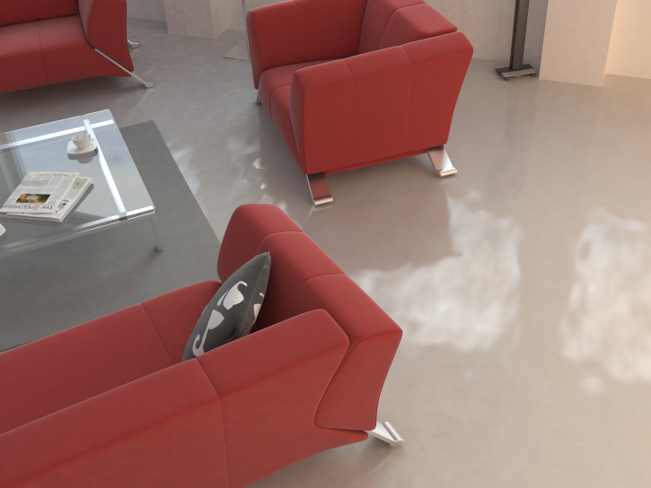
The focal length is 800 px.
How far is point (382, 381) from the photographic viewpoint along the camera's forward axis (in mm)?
2569

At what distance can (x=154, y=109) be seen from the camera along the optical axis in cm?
509

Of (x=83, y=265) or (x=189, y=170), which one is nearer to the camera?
(x=83, y=265)

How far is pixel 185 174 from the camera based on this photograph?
14.6 ft

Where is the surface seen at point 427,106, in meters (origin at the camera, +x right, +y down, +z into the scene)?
(0.53, -0.72, 4.13)

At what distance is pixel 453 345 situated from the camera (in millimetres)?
3306

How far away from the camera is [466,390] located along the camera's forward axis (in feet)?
10.2

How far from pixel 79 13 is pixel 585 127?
3.47m

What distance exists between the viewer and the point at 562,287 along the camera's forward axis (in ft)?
11.7

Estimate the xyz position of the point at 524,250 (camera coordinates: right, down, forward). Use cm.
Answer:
(95, 3, 378)

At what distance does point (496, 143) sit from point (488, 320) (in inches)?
59.1

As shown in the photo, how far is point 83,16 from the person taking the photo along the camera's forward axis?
511cm

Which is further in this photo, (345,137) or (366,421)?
(345,137)

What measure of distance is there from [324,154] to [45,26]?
95.2 inches

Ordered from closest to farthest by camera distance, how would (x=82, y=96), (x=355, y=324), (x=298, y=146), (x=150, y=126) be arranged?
1. (x=355, y=324)
2. (x=298, y=146)
3. (x=150, y=126)
4. (x=82, y=96)

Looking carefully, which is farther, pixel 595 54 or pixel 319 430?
pixel 595 54

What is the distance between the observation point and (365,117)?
405 centimetres

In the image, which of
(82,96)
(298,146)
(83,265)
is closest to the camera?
(83,265)

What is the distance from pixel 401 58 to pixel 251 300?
6.14 ft

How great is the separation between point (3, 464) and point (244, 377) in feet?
2.12

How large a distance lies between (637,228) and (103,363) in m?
2.59

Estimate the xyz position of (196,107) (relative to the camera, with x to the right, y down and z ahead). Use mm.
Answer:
(-827, -877, 5089)

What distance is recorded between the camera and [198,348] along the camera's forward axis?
2.54 meters
